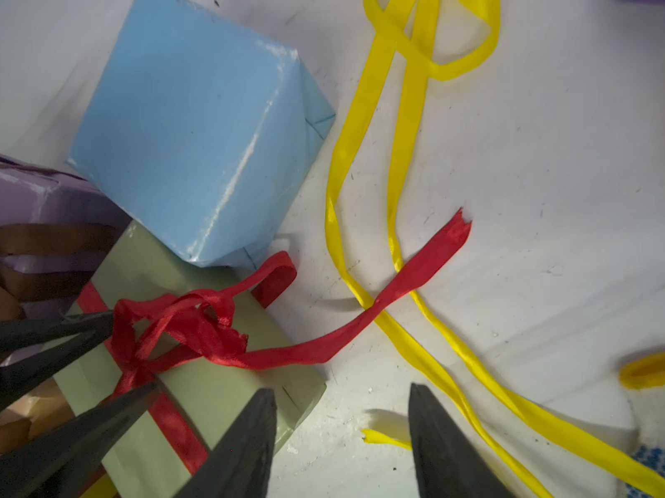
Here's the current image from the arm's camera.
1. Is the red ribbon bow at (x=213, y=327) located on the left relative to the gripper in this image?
Yes
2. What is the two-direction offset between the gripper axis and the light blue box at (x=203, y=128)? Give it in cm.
Left: 8.2 centimeters / up: 7.0 centimeters
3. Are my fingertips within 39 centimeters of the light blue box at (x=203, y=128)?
Yes
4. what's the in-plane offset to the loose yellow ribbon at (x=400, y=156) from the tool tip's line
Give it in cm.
Right: 4.5 centimeters / up: 4.9 centimeters
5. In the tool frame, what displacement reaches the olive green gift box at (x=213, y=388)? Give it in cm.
Left: 7.9 centimeters / down: 6.4 centimeters / forward: 5.4 centimeters
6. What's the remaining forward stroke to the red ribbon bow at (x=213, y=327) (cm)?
Around 6.3 centimeters
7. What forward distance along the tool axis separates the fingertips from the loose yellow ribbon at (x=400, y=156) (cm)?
Around 15.3 centimeters
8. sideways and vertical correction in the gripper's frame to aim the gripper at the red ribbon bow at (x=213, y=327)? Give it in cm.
Left: 7.5 centimeters / down: 2.6 centimeters
